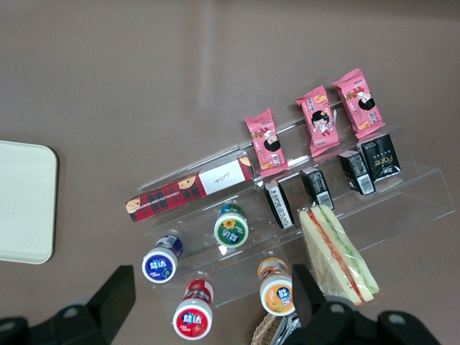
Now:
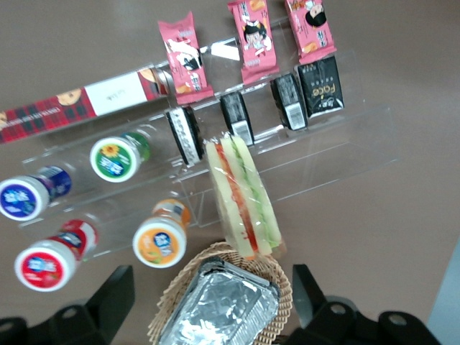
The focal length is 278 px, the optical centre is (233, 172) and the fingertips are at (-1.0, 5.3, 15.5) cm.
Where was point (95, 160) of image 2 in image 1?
[218, 232]
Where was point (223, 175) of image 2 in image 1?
[320, 237]
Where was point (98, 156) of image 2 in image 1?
[220, 229]
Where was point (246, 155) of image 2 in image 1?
[334, 219]
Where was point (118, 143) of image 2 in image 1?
[235, 218]
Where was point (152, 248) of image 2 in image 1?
[275, 300]
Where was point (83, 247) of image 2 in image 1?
[210, 301]
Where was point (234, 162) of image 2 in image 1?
[326, 225]
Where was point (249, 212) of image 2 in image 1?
[348, 266]
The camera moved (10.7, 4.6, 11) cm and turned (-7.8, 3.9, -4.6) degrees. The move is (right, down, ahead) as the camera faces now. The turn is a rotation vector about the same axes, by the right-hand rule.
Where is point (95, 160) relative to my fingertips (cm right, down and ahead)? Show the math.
Same point in image 1: (218, 232)
Lens distortion: small
Corrected for the turn = (218, 232) rotated by (7.8, -3.9, 4.6) degrees = (196, 191)
Shift in x = 196 - 95 = 101 px
Pixels from centre = 196 - 233 = -37 px
Depth = (focal length * move right - pixels from centre * move ahead) / shift = (278 * 10.7 - (-37) * 11) / 101 = (2974.6 - (-407)) / 101 = 3381.6 / 101 = 33.5 cm
Right of the camera = (x - centre x) * depth / focal length = (95 - 233) * 33.5 / 278 = -16.6 cm
Down from the camera = (y - centre y) * depth / focal length = (160 - 172) * 33.5 / 278 = -1.4 cm
From the fingertips = (right, down, depth) - fingertips = (-16.6, -1.4, 33.5) - (-1.0, 5.3, 15.5) = (-15.6, -6.7, 18.0) cm
Between the fingers? no
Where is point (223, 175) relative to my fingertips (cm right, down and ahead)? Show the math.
Same point in image 1: (320, 237)
Lens distortion: small
Corrected for the turn = (320, 237) rotated by (7.8, -3.9, 4.6) degrees = (294, 203)
Shift in x = 294 - 223 = 71 px
Pixels from centre = 294 - 233 = 61 px
Depth = (focal length * move right - pixels from centre * move ahead) / shift = (278 * 10.7 - 61 * 11) / 71 = (2974.6 - 671) / 71 = 2303.6 / 71 = 32.4 cm
Right of the camera = (x - centre x) * depth / focal length = (223 - 233) * 32.4 / 278 = -1.2 cm
Down from the camera = (y - centre y) * depth / focal length = (175 - 172) * 32.4 / 278 = 0.3 cm
From the fingertips = (right, down, depth) - fingertips = (-1.2, 0.3, 32.4) - (-1.0, 5.3, 15.5) = (-0.2, -5.0, 16.9) cm
Between the fingers? no
